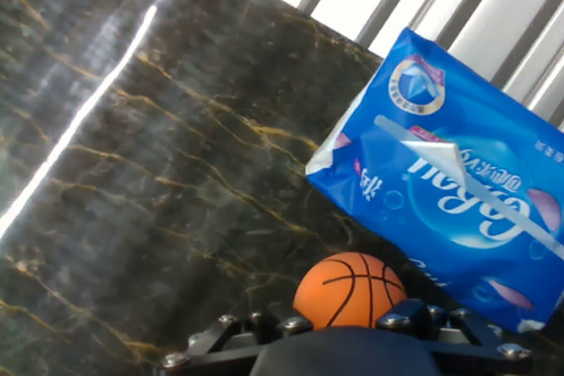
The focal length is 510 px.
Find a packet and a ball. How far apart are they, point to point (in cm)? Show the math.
Packet: at (448, 169), depth ≈ 24.0 cm
Ball: at (351, 290), depth ≈ 24.4 cm
Offset in the image plane ≈ 7.3 cm
Depth offset = 24.4 - 24.0 = 0.4 cm
Distance = sqrt(offset in the image plane^2 + depth offset^2) = sqrt(7.3^2 + 0.4^2) = 7.3 cm
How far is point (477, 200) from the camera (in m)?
0.241
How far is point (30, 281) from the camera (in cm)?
30.9
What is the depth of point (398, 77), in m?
0.253
